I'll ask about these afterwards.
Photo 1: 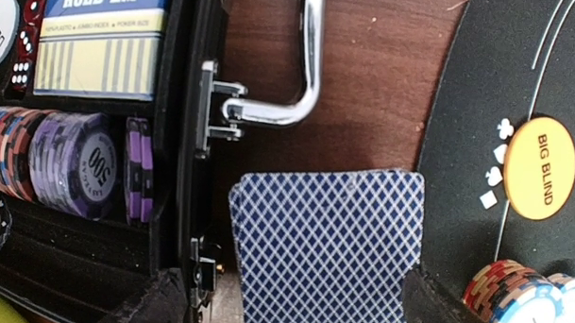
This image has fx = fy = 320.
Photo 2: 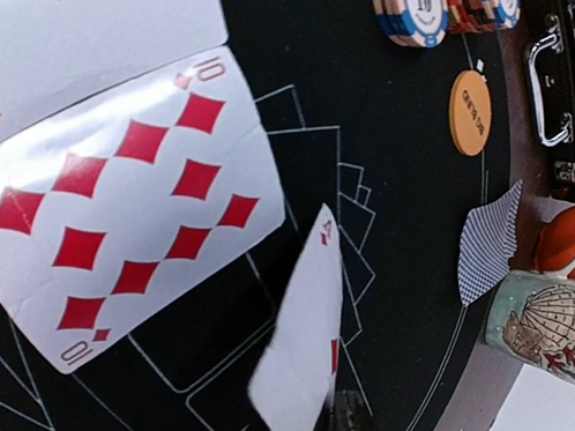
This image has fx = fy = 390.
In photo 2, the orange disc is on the right.
